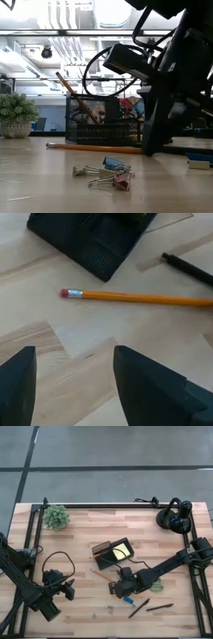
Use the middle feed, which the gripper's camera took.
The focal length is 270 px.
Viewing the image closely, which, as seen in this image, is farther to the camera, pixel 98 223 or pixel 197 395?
pixel 98 223

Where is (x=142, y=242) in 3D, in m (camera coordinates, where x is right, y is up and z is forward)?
(0.041, 0.092, 0.336)

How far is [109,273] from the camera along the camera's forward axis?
27.8cm

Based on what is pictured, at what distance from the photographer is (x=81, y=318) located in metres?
0.251

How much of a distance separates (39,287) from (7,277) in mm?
30

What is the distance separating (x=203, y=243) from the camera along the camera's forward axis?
0.385 m

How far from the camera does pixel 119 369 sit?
0.334 ft

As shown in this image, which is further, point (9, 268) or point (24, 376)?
point (9, 268)

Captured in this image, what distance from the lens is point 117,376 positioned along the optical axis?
0.342ft

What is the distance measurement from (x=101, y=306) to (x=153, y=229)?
5.91 inches

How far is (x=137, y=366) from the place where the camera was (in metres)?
0.088

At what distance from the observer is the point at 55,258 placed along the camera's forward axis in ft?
0.888

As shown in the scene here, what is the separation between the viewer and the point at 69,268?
0.893 ft

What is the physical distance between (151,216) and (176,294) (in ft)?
0.324

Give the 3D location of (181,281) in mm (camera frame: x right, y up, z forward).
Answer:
(83, 44, 332)

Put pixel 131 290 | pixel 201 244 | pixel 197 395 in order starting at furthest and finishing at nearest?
1. pixel 201 244
2. pixel 131 290
3. pixel 197 395

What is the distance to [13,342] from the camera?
213mm

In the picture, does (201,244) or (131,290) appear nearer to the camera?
(131,290)

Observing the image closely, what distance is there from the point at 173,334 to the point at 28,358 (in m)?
0.221

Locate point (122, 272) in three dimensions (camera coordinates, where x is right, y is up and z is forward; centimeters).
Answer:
(1.6, 5.0, 30.0)

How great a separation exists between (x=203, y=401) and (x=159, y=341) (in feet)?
0.690

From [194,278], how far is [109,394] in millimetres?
186

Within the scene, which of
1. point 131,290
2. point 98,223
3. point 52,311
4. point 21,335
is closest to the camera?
point 21,335
